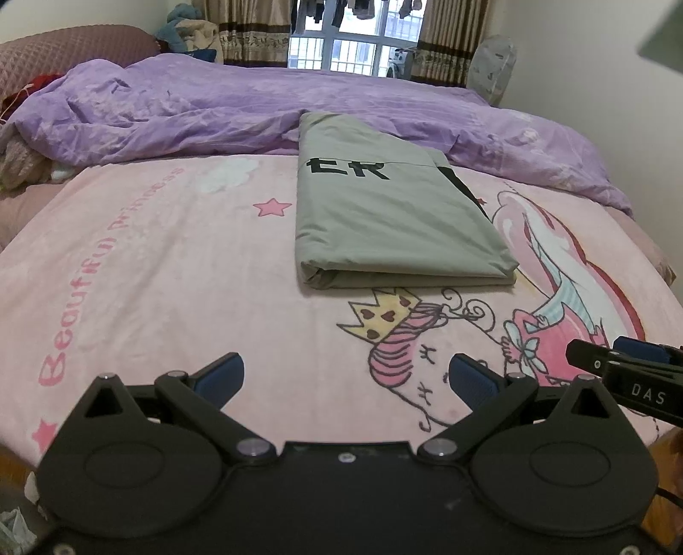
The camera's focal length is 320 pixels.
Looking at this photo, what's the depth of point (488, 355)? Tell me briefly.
Somewhere near 11.5 inches.
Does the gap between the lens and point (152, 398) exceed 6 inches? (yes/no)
no
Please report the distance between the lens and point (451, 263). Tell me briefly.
13.6 inches, roughly.
